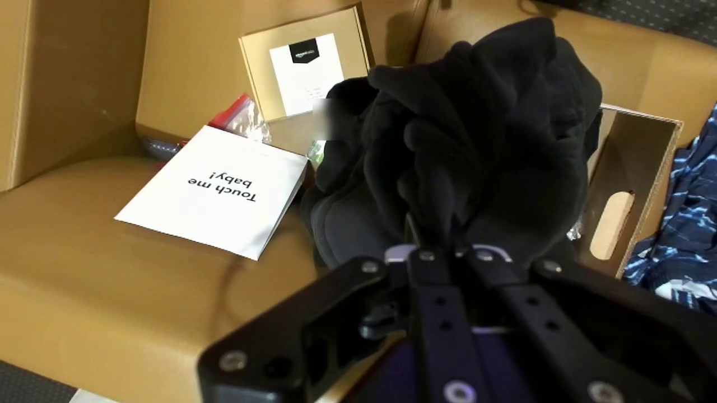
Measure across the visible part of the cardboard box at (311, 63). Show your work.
Physical span: about 23.3 cm
Endpoints: (250, 80), (365, 49)
Apparent span = sqrt((365 - 250)^2 + (80 - 49)^2) = 119 px
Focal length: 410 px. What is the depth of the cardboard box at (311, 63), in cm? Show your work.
Depth = focal length * physical span / apparent span = 410 * 23.3 / 119 = 80.3 cm
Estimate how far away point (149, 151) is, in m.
0.95
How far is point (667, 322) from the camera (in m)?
0.10
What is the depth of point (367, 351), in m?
0.12
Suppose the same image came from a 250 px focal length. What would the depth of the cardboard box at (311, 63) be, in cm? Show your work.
Depth = focal length * physical span / apparent span = 250 * 23.3 / 119 = 48.9 cm
